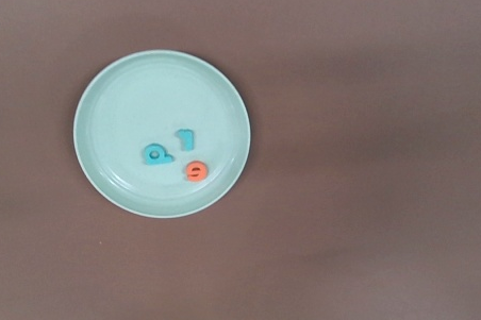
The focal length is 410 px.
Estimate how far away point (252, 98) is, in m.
0.480
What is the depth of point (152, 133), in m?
0.483
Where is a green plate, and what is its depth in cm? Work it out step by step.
Pixel: (161, 115)
Opposite edges: (73, 133), (249, 133)
Apparent size = 249 - 73 = 176 px
Actual size ≈ 19.7 cm
Distance from the camera = focal length · actual size / apparent size = 410 · 19.7 / 176 = 45.9 cm
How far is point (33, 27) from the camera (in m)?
0.426
